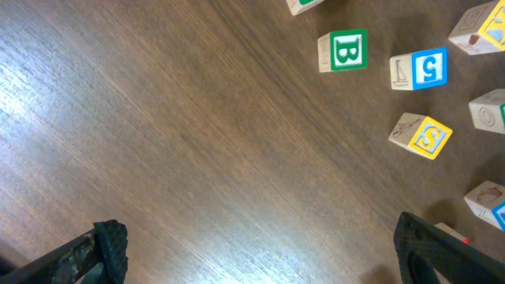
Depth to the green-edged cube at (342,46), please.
0.201 meters

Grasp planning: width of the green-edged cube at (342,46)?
0.039 meters

